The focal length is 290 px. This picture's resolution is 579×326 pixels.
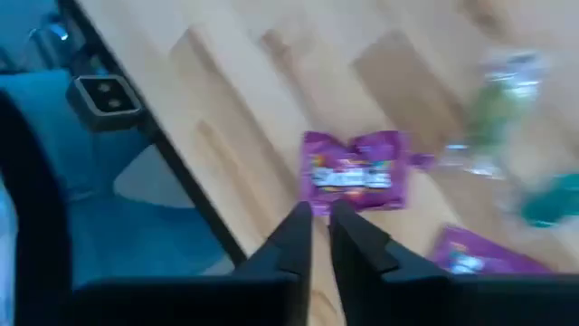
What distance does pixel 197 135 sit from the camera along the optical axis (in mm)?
281

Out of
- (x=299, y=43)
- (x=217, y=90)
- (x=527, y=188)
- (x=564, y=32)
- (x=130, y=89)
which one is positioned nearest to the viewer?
(x=564, y=32)

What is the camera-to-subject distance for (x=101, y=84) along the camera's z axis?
271mm

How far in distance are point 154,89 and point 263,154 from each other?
134 mm

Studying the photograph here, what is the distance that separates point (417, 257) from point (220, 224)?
25.2cm

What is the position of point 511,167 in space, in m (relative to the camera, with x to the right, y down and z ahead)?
(0.139, 0.002, 0.186)

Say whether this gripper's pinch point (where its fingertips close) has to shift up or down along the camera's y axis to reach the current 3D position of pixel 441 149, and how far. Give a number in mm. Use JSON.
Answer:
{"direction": "up", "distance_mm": 28}

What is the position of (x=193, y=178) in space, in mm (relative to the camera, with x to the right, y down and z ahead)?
(-100, 15, 296)

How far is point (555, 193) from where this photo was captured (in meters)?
0.18

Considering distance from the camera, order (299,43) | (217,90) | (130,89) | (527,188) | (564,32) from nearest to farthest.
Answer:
(564,32) < (527,188) < (299,43) < (217,90) < (130,89)

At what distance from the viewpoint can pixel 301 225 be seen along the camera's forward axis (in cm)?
8.2

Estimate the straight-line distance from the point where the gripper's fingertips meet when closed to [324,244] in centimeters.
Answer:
15.4

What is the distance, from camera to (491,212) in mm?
196

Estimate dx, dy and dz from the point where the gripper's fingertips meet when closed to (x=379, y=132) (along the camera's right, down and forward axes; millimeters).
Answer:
(51, -41, 100)

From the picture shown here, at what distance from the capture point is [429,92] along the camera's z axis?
0.20 m

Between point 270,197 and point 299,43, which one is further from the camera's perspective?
point 270,197

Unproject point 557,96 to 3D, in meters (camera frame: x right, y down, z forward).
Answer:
(0.154, -0.039, 0.170)

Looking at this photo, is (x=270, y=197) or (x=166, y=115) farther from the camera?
(x=166, y=115)

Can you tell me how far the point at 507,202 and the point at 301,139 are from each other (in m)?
0.15

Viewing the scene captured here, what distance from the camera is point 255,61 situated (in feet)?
0.79

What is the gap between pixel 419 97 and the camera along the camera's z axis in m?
0.20

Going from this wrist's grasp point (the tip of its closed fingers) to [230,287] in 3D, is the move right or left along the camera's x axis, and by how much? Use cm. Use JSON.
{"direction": "left", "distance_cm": 1.8}

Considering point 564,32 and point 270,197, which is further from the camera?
point 270,197

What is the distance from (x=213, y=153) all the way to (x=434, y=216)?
0.639 feet

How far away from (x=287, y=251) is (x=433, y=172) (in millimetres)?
171

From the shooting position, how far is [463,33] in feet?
0.59

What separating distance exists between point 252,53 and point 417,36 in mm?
124
